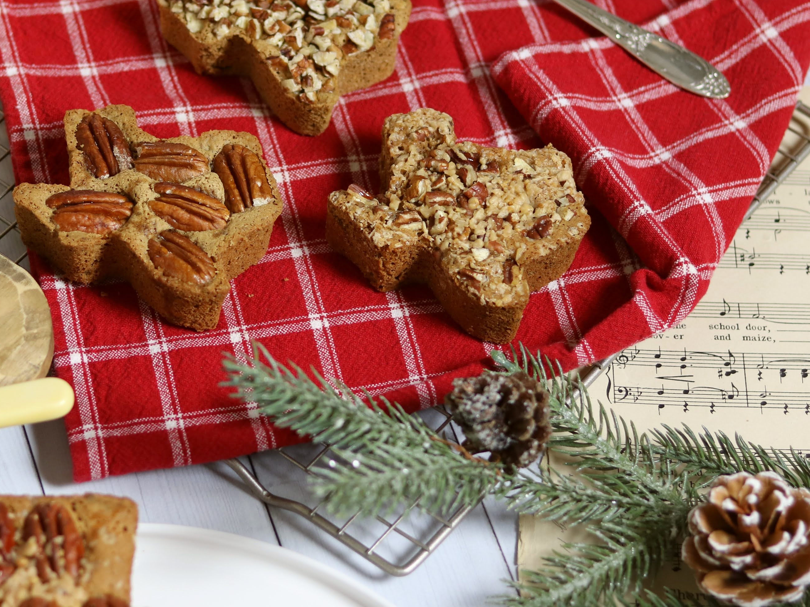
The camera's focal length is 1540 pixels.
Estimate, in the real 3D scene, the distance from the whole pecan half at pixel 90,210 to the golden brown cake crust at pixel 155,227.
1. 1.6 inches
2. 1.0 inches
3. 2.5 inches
2
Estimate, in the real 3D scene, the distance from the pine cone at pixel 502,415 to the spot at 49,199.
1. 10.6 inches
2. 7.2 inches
2
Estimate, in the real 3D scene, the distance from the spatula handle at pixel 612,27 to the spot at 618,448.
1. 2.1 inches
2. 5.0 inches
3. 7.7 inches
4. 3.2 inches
3
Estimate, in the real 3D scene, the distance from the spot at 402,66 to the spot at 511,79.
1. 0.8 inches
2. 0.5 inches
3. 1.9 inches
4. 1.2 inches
3
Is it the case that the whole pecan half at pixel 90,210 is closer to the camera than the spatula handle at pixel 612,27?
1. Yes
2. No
1
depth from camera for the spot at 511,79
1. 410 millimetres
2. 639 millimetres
2
